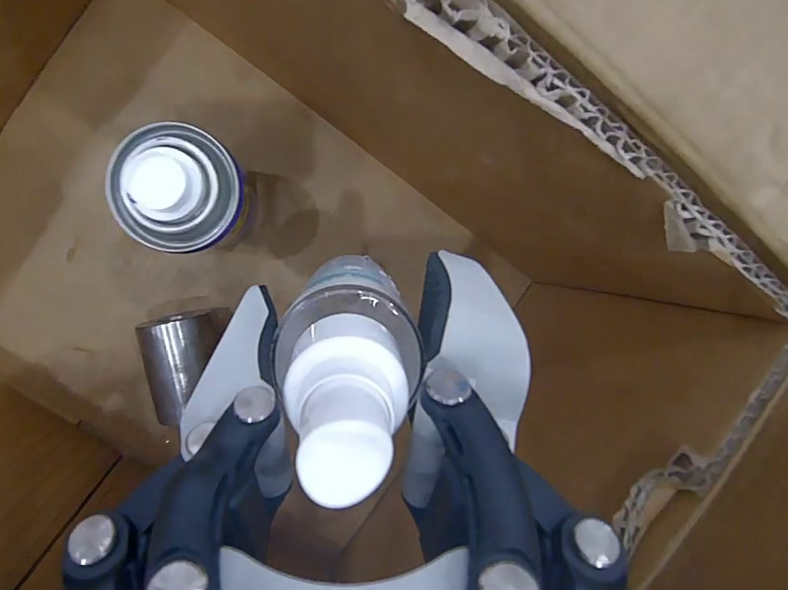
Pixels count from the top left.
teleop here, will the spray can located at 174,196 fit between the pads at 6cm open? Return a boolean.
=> True
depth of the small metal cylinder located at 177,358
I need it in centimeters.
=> 21.6cm or so.
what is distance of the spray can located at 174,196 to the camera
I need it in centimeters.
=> It's about 13.8cm away.
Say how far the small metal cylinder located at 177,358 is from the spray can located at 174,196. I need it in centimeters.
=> Straight line: 10.7cm.
